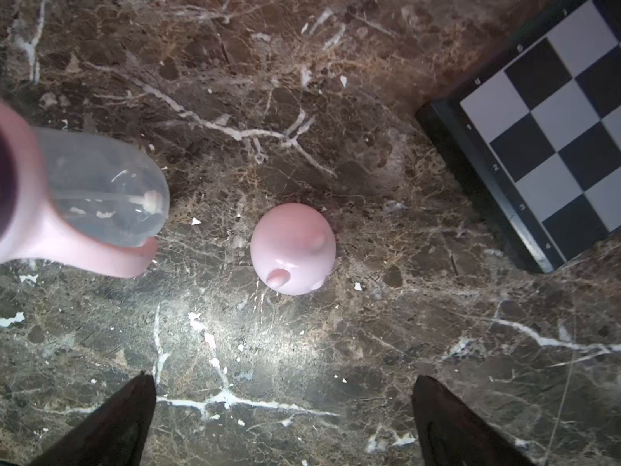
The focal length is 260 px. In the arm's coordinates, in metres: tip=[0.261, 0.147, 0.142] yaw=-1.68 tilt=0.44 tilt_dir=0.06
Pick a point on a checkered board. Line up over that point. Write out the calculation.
Checkered board: at (557, 110)
Going straight down, the gripper lands at: (294, 297)
Gap right in the picture ≈ 0.179 m
Gap up in the picture ≈ 0.130 m
Picture right, in the arm's axes = (cos(yaw), sin(yaw)) = (cos(-1.68), sin(-1.68)) = (-0.109, -0.994)
Picture up, in the arm's axes = (-sin(yaw), cos(yaw)) = (0.994, -0.109)
Move = gap right * picture right + gap up * picture up = 0.179 * (-0.109, -0.994) + 0.130 * (0.994, -0.109) = (0.110, -0.192) m
Goal = tip + move = (0.261, 0.147) + (0.110, -0.192) = (0.371, -0.045) m
Distance to move = sqrt(0.110^2 + (-0.192)^2) = 0.221 m
Lined up already (within 0.02 m)? 0.221 >= 0.02, so no
